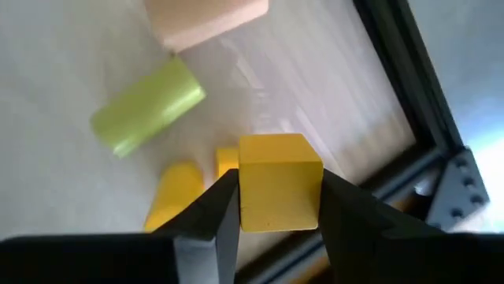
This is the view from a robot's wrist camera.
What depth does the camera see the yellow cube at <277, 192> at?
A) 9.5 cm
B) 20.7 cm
A
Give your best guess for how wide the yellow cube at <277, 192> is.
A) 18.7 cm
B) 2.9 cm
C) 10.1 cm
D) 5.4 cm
B
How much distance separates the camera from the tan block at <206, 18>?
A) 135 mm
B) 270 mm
A
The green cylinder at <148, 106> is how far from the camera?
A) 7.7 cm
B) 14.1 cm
B
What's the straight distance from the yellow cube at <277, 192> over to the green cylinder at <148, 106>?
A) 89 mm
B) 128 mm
A
